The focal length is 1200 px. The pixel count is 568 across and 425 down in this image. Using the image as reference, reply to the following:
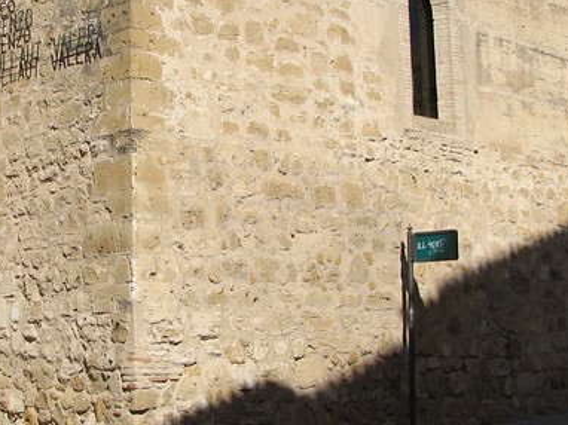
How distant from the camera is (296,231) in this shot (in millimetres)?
11542

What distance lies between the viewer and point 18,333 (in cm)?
1111

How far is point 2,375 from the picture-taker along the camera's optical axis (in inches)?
442

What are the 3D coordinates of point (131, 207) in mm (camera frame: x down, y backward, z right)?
(-43, -10008, -1272)

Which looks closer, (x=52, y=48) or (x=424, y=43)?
(x=52, y=48)

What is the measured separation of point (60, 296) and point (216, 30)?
280cm

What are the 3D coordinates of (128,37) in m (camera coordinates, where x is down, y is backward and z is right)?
(-1.49, -10.19, -1.32)

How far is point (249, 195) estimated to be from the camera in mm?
11095

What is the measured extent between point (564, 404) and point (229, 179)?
617 centimetres

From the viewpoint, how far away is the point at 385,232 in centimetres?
1256

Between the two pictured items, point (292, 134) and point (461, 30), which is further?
point (461, 30)

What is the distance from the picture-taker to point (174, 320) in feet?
33.7

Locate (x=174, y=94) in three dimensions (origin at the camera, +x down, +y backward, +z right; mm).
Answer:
(-1032, -10475, -952)

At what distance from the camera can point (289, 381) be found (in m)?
11.3

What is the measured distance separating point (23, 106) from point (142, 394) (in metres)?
3.20

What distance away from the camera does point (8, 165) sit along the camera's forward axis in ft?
37.7

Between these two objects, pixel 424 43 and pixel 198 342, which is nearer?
pixel 198 342

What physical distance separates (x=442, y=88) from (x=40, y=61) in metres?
4.77

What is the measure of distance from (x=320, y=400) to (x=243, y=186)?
2.25m

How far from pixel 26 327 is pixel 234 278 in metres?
2.01

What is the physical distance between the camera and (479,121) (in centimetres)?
1408
